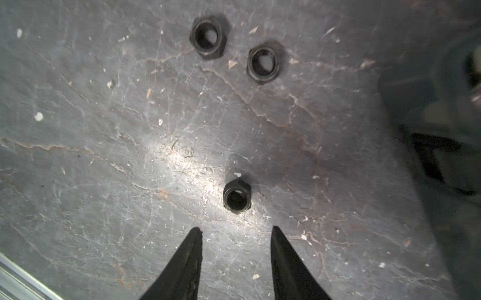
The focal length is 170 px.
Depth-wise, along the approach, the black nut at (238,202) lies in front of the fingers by 33 millimetres.
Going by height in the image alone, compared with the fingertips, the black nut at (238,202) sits higher.
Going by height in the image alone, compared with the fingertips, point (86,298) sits lower.
